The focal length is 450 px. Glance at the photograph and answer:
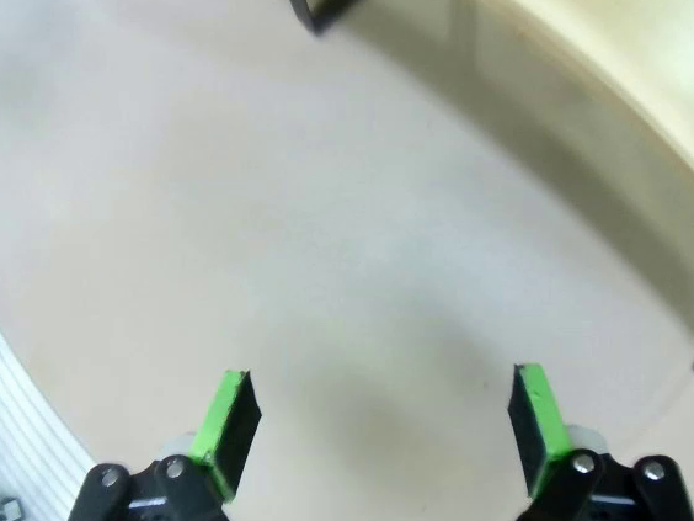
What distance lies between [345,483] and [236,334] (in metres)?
0.133

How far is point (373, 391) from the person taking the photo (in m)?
0.294

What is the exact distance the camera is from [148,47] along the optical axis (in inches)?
13.24

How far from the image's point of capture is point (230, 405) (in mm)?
118

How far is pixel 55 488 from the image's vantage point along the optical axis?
1.556ft

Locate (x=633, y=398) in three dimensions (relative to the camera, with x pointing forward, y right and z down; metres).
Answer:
(0.267, 0.209, 0.101)

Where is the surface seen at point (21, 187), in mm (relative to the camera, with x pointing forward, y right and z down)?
(348, -318, -71)

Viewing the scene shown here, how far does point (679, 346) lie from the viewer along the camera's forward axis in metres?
0.264

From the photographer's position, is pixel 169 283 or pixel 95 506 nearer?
pixel 95 506

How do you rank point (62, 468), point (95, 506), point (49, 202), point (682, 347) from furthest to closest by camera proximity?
point (62, 468), point (49, 202), point (682, 347), point (95, 506)

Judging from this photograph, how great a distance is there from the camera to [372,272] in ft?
0.983

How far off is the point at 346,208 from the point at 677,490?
0.262 meters

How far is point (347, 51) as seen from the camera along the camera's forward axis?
1.023 feet

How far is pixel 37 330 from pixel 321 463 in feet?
0.926

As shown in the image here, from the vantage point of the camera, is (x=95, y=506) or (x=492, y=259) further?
(x=492, y=259)

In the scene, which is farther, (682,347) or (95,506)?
(682,347)

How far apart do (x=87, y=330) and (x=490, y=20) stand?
41.2 centimetres

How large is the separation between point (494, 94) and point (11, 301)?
0.463m

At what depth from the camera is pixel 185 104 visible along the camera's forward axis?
12.86 inches

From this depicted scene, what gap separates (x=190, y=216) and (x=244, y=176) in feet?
0.168

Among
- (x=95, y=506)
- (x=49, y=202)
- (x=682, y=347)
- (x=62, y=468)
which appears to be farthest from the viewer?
(x=62, y=468)

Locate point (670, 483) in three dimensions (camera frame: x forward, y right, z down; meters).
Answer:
(0.069, 0.070, 0.048)

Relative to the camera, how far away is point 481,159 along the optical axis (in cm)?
29.5
